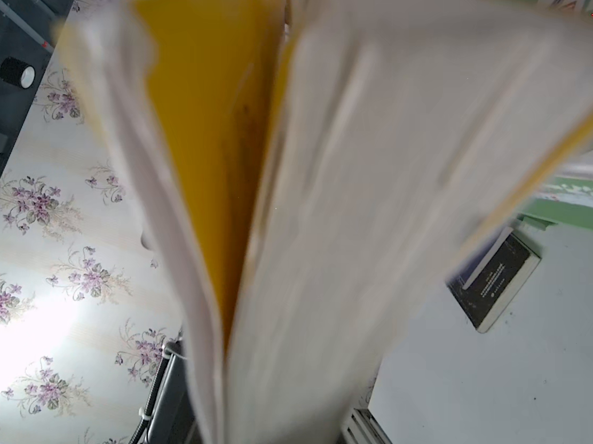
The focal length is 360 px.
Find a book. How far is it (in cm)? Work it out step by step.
Location: (484, 285)
Endpoints: (463, 310), (526, 245)
Apparent size = √((526 − 463)² + (310 − 245)²) = 91 px
Actual size ≈ 15.0 cm
Distance = focal length × actual size / apparent size = 360 × 15.0 / 91 = 59.3 cm
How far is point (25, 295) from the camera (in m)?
0.78
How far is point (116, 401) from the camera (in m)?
0.80
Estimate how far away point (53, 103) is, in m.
0.81
